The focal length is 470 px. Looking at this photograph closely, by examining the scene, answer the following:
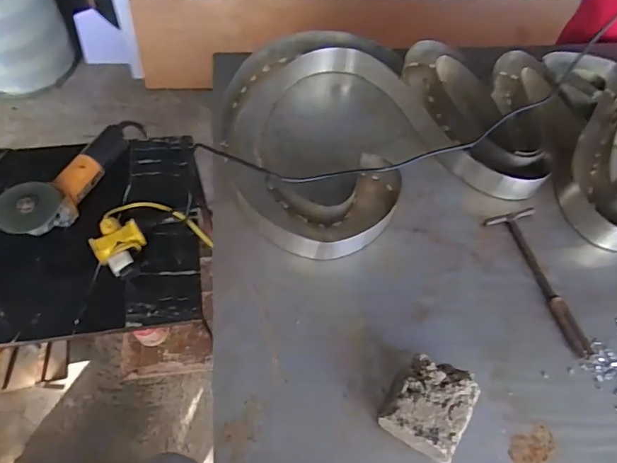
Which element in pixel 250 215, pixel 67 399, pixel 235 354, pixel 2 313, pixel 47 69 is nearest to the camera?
pixel 235 354

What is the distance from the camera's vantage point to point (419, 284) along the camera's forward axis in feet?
2.15

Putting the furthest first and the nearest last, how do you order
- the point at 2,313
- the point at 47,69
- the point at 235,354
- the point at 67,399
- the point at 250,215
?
the point at 47,69, the point at 67,399, the point at 2,313, the point at 250,215, the point at 235,354

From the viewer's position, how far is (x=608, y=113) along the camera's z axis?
889mm

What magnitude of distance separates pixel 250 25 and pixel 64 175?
3.710ft

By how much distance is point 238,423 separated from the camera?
553 millimetres

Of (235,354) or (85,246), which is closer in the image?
(235,354)

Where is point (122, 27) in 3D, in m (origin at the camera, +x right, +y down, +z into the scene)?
(-0.694, -0.762, 1.752)

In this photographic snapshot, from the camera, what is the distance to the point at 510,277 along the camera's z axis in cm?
67.5

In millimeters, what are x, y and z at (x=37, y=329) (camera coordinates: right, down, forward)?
(-453, 164, 776)

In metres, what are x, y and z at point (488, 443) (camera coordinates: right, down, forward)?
(0.214, 0.253, 0.558)

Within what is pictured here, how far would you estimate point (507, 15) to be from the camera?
172.9 cm

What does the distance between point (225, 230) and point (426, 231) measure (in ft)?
0.97

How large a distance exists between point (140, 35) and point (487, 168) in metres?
1.43

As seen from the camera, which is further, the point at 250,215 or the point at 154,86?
the point at 154,86

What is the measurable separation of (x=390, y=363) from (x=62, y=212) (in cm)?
62.3

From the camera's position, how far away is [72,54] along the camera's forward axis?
5.926 feet

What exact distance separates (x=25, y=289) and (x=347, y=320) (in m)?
0.57

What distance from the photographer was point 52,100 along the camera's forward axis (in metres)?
1.80

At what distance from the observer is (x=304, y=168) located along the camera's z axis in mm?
731

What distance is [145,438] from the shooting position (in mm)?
1248

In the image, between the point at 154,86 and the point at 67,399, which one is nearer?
the point at 67,399

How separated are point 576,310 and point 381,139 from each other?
0.39 metres
